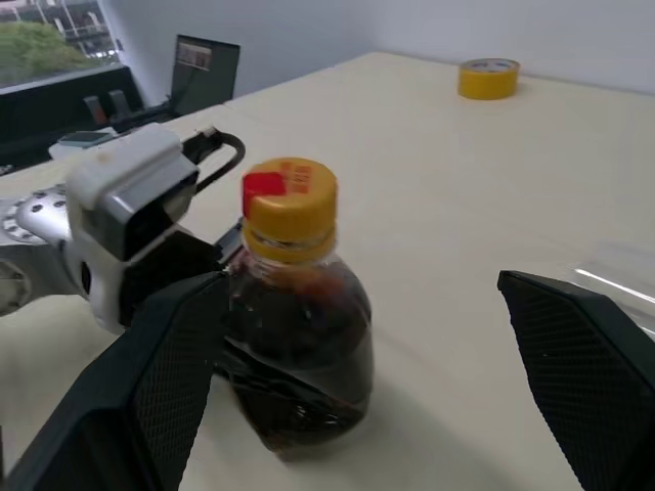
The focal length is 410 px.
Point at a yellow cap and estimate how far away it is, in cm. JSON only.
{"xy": [290, 191], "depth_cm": 12.2}
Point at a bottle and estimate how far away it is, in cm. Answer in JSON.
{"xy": [299, 368], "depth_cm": 14.7}
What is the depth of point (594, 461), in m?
0.069
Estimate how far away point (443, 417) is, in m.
0.231
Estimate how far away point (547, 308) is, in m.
0.083
